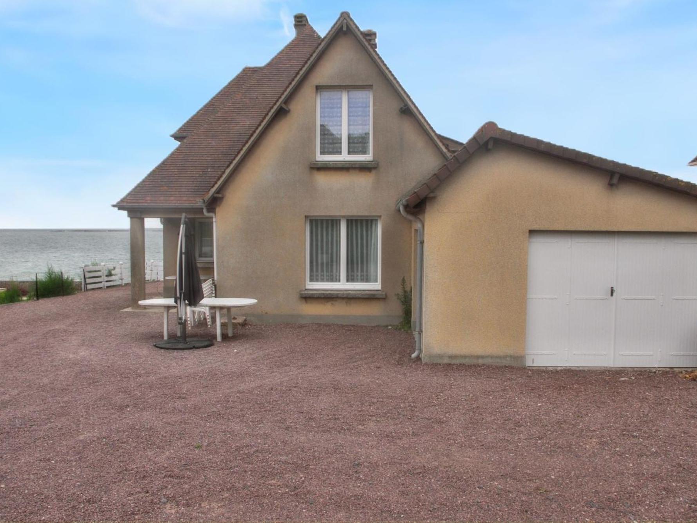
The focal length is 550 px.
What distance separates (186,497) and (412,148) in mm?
10279

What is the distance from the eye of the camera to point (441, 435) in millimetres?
5958

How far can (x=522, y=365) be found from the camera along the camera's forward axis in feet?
29.8

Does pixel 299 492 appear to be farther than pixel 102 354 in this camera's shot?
No

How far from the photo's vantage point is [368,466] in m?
5.12

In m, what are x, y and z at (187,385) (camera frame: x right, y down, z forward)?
(-2.32, 1.79, 7.95)

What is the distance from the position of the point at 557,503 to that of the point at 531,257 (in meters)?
5.17

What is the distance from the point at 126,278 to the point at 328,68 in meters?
18.4

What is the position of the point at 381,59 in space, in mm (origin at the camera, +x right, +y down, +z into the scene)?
(757, -4704, 12821)

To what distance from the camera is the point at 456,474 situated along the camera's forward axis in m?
4.97

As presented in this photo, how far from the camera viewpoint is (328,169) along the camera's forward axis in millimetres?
13226

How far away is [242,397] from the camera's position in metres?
7.35

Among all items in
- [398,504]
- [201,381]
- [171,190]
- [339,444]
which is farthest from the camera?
[171,190]

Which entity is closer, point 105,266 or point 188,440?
point 188,440

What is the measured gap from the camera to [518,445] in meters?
5.71

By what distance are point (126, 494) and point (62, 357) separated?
6.44 meters

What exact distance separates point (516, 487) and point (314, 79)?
1064cm

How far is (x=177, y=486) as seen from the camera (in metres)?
4.68

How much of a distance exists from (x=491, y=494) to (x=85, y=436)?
421cm

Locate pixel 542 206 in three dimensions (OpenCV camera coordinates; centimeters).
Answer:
(313, -88, 889)

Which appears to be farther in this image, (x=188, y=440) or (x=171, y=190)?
(x=171, y=190)

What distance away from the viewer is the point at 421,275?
32.3 feet

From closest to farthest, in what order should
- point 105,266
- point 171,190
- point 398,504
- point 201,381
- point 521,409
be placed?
point 398,504, point 521,409, point 201,381, point 171,190, point 105,266
